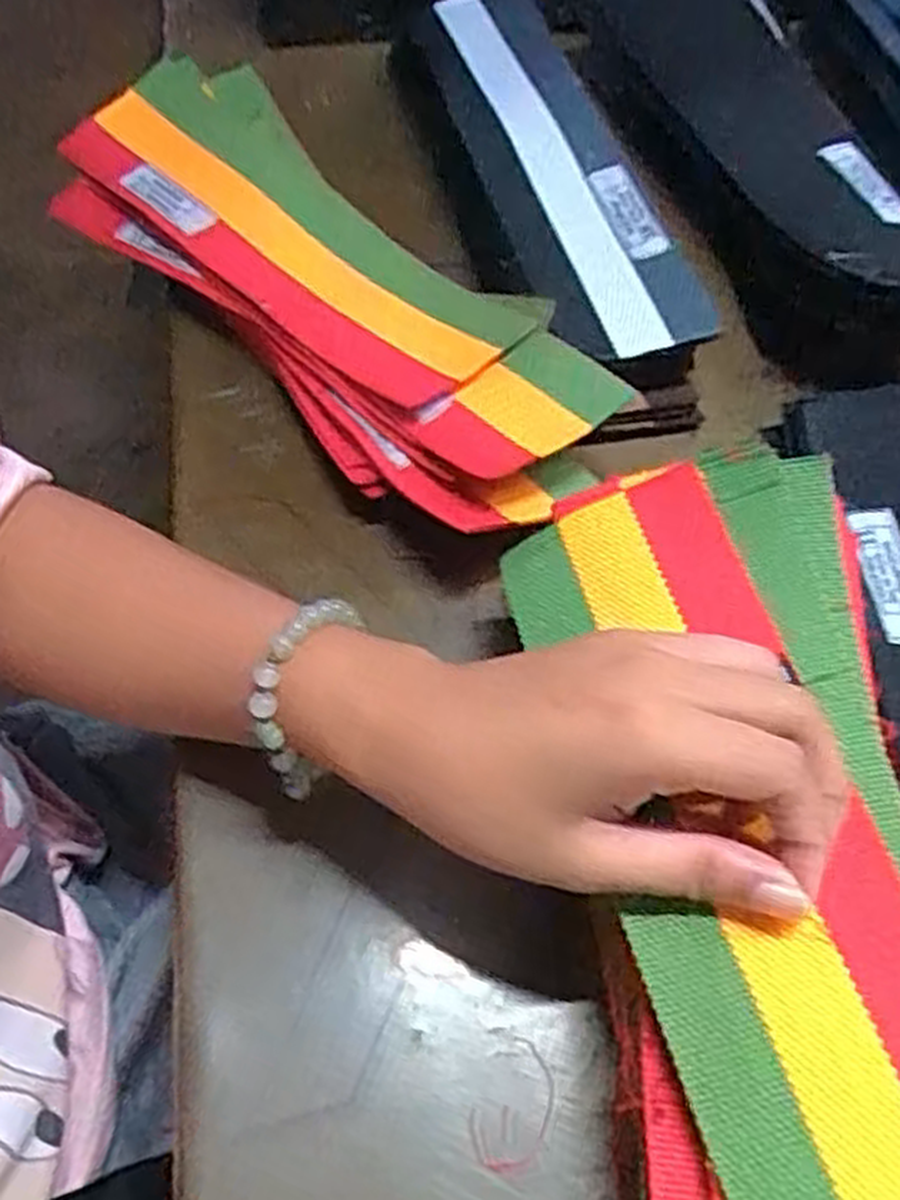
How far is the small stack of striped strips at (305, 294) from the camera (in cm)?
46.6
